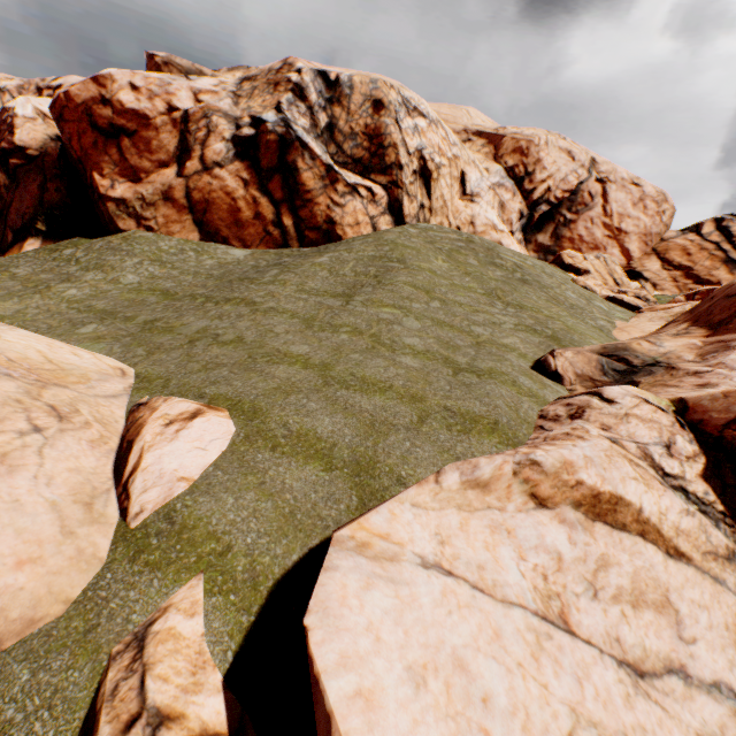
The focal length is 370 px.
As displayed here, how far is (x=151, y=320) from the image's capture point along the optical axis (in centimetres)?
1584

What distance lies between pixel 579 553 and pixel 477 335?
1007cm

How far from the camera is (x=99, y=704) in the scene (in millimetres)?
3867

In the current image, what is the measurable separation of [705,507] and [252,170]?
1178 inches

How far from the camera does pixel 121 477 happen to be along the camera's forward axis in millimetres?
7141

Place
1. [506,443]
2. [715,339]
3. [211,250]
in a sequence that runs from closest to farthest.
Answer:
1. [506,443]
2. [715,339]
3. [211,250]

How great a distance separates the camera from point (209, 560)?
18.7 ft

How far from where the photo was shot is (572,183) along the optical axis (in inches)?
1797

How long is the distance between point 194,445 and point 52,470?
7.75 ft

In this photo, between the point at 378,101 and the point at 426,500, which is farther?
the point at 378,101

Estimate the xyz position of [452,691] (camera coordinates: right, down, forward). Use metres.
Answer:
(0.88, 3.37, 3.83)

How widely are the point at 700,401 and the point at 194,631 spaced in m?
11.6

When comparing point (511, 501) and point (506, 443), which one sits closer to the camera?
point (511, 501)

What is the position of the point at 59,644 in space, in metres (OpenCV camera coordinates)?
(-3.80, 3.41, 4.53)

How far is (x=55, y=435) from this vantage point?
7.52 m

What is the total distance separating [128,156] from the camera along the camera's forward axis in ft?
88.4

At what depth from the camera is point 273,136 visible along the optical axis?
1019 inches

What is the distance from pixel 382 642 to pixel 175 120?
33.6 meters

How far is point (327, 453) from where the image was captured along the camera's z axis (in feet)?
26.7

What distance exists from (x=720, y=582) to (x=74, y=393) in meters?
14.1

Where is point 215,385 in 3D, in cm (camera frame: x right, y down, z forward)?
(-435, 51, 1052)

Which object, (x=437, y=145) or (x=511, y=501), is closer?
(x=511, y=501)

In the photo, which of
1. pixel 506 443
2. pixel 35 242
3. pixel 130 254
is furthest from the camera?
pixel 35 242
